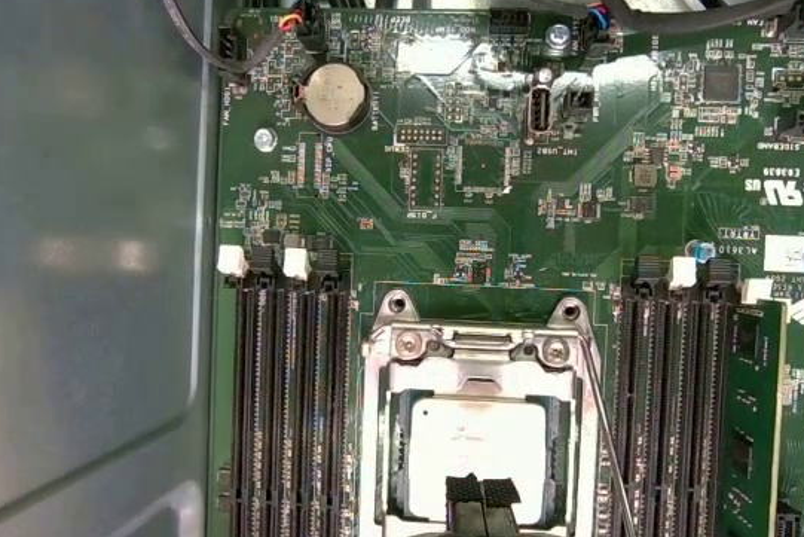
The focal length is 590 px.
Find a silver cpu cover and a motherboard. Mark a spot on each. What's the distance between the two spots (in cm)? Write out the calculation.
Silver cpu cover: pixel (465, 397), depth ≈ 18.4 cm
Motherboard: pixel (495, 219), depth ≈ 19.0 cm
Gap across the image ≈ 5.7 cm
Depth gap = 19.0 - 18.4 = 0.6 cm
Distance = √(gap across the image² + depth gap²) = √(5.7² + 0.6²) = 5.7 cm
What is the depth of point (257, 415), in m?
0.195
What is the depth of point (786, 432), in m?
0.185
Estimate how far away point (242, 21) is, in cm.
19.4
